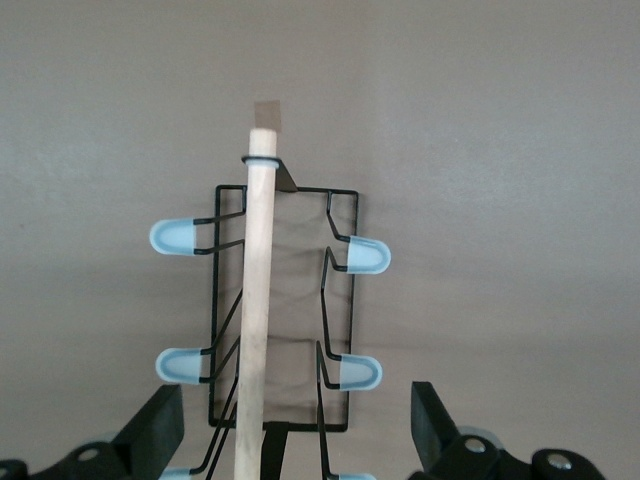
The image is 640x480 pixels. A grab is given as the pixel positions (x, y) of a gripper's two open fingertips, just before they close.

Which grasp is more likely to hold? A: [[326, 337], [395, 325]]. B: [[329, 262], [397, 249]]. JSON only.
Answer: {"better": "B", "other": "misses"}

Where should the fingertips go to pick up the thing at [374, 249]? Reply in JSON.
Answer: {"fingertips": [[342, 285], [383, 227]]}

